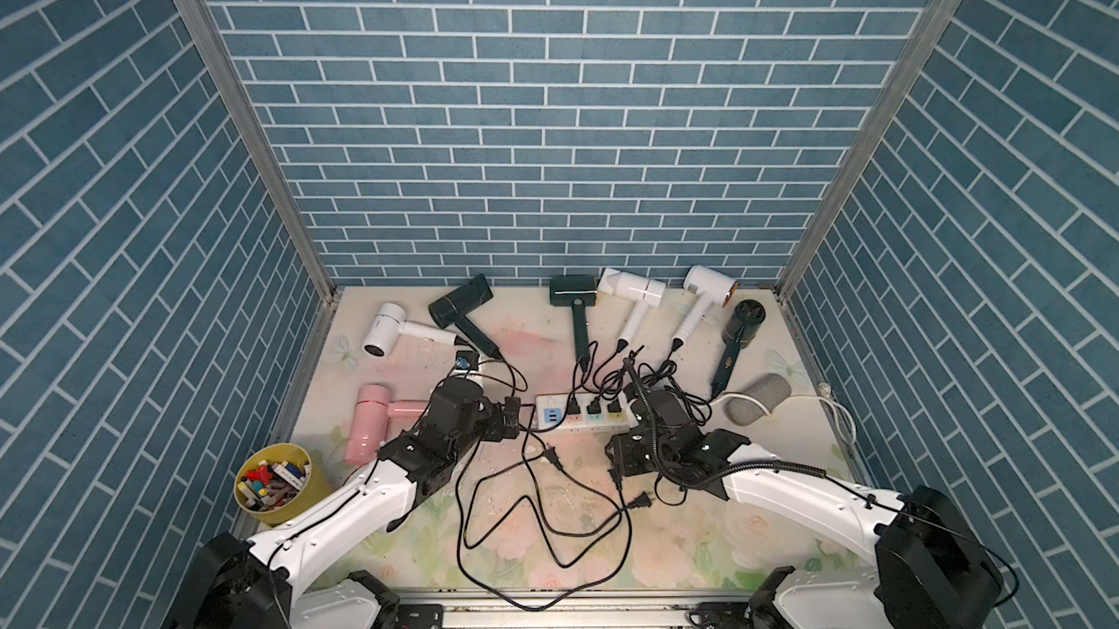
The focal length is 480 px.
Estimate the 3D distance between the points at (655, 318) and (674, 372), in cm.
16.7
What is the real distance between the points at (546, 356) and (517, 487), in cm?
31.4
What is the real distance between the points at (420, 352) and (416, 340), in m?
0.031
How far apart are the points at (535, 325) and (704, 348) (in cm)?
40.2
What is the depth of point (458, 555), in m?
0.828
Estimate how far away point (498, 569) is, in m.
0.814
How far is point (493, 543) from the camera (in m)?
0.841
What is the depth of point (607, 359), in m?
1.083
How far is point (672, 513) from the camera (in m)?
0.881
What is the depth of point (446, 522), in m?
0.866
